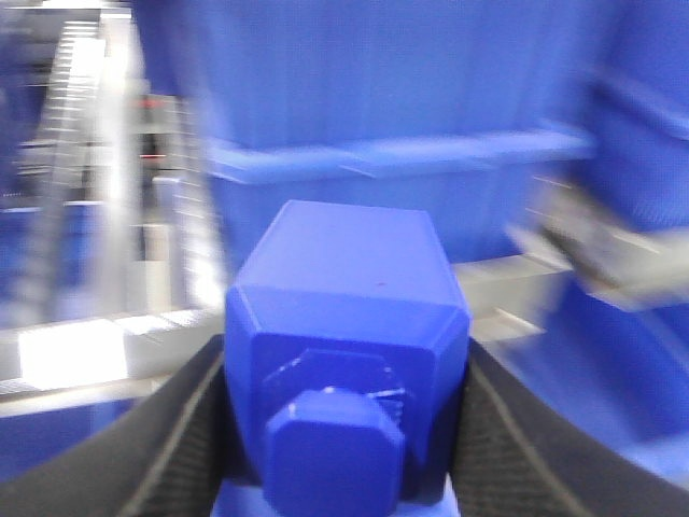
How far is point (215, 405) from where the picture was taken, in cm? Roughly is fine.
10 cm
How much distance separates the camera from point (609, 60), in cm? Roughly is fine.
66 cm
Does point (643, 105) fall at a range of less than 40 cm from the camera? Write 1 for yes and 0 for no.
0
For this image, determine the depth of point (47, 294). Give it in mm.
536 mm
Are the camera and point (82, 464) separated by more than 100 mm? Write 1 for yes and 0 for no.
0
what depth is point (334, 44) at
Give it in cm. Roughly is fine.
44 cm
